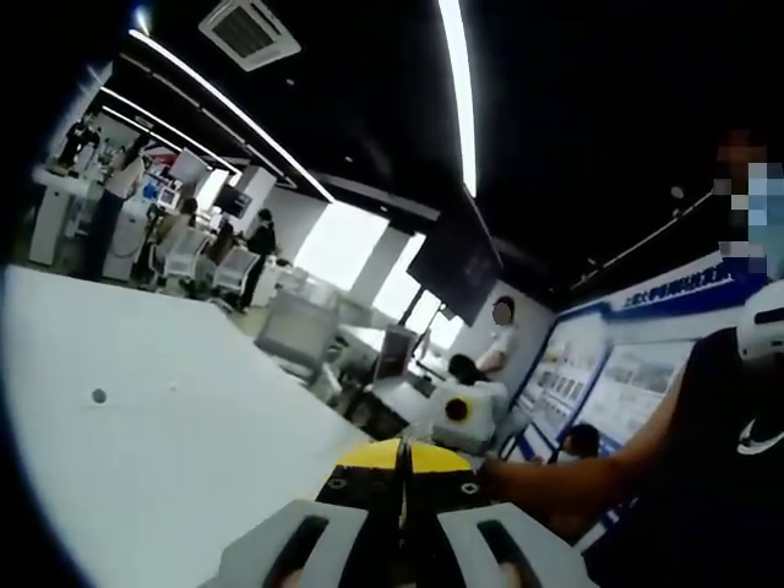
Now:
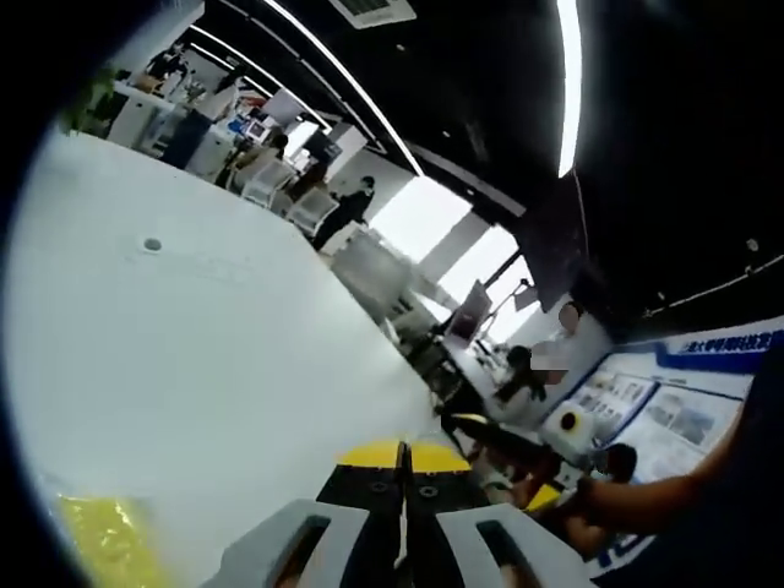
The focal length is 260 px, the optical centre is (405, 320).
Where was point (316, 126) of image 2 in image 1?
[226, 173]
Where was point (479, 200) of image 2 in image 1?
[394, 214]
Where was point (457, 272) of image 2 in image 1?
[389, 289]
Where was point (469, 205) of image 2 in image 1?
[386, 220]
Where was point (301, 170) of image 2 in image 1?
[217, 228]
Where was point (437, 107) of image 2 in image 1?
[336, 133]
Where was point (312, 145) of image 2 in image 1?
[223, 200]
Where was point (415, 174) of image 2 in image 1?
[328, 202]
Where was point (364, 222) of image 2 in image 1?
[287, 263]
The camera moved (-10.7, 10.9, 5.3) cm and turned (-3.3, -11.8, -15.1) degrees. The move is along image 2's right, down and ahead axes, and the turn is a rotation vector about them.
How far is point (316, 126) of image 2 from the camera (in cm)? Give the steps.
Match in image 1: (226, 173)
Lens distortion: too large to triangulate
Depth by eye ≈ 511.0 cm
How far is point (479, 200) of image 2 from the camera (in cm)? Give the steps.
Match in image 1: (394, 214)
Lens distortion: too large to triangulate
Depth by eye ≈ 456.7 cm
